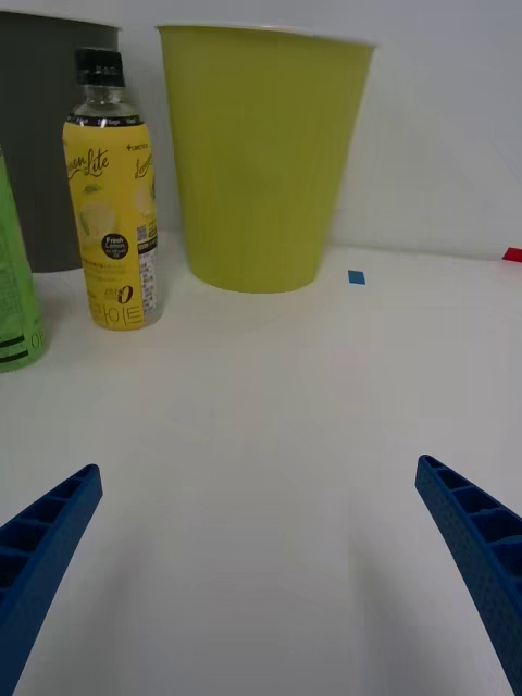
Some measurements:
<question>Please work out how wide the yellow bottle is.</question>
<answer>about 6.2 centimetres</answer>
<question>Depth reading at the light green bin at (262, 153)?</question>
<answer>about 37.2 centimetres</answer>
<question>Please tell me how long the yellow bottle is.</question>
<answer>about 20.5 centimetres</answer>
